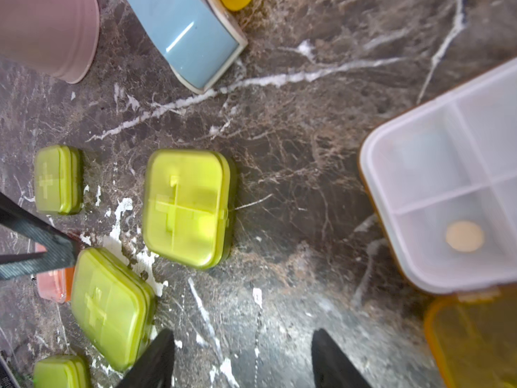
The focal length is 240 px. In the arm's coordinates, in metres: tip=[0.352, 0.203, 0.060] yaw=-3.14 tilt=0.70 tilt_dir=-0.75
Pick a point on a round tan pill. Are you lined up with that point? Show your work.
Round tan pill: pixel (464, 236)
Spot straight below the gripper: (288, 298)
Offset right in the picture ≈ 0.073 m
Offset up in the picture ≈ 0.041 m
Picture right, in the arm's axes = (cos(yaw), sin(yaw)) = (cos(-3.14), sin(-3.14)) = (-1.000, -0.002)
Picture up, in the arm's axes = (-sin(yaw), cos(yaw)) = (0.002, -1.000)
Move = offset right · picture right + offset up · picture up = 0.073 · (-1.000, -0.002) + 0.041 · (0.002, -1.000) = (-0.073, -0.041) m
New position = tip + move = (0.352, 0.203) + (-0.073, -0.041) = (0.279, 0.162) m
Length of the move = √((-0.073)² + (-0.041)²) = 0.084 m
Lined up (within 0.02 m)? 0.084 ≥ 0.02, so no
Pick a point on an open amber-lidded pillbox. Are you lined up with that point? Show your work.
Open amber-lidded pillbox: pixel (477, 169)
Spot straight below the gripper: (288, 298)
Offset right in the picture ≈ 0.076 m
Offset up in the picture ≈ 0.063 m
Picture right, in the arm's axes = (cos(yaw), sin(yaw)) = (cos(-3.14), sin(-3.14)) = (-1.000, -0.002)
Picture up, in the arm's axes = (-sin(yaw), cos(yaw)) = (0.002, -1.000)
Move = offset right · picture right + offset up · picture up = 0.076 · (-1.000, -0.002) + 0.063 · (0.002, -1.000) = (-0.076, -0.063) m
New position = tip + move = (0.352, 0.203) + (-0.076, -0.063) = (0.276, 0.140) m
Length of the move = √((-0.076)² + (-0.063)²) = 0.099 m
Lined up (within 0.02 m)? 0.099 ≥ 0.02, so no
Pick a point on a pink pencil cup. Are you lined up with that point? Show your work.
Pink pencil cup: pixel (13, 29)
Spot straight below the gripper: (288, 298)
Offset right in the picture ≈ -0.220 m
Offset up in the picture ≈ 0.187 m
Picture right, in the arm's axes = (cos(yaw), sin(yaw)) = (cos(-3.14), sin(-3.14)) = (-1.000, -0.002)
Picture up, in the arm's axes = (-sin(yaw), cos(yaw)) = (0.002, -1.000)
Move = offset right · picture right + offset up · picture up = -0.220 · (-1.000, -0.002) + 0.187 · (0.002, -1.000) = (0.220, -0.187) m
New position = tip + move = (0.352, 0.203) + (0.220, -0.187) = (0.572, 0.016) m
Length of the move = √(0.220² + (-0.187)²) = 0.289 m
Lined up (within 0.02 m)? 0.289 ≥ 0.02, so no
